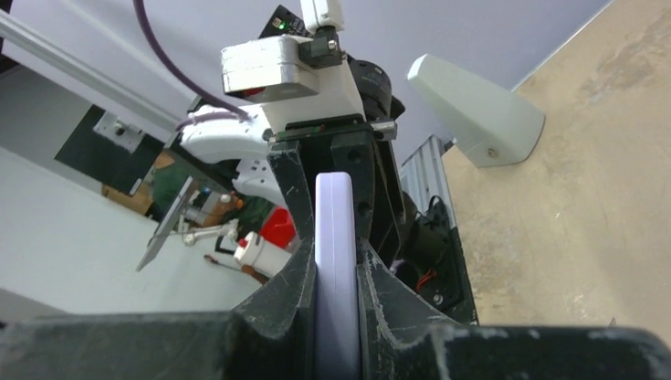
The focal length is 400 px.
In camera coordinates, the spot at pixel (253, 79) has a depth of 19.7 centimetres.
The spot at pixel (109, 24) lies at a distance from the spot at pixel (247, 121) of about 64.7 centimetres.
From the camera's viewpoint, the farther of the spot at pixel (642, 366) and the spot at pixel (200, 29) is the spot at pixel (200, 29).
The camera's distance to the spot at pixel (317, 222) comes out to 12.0 centimetres.
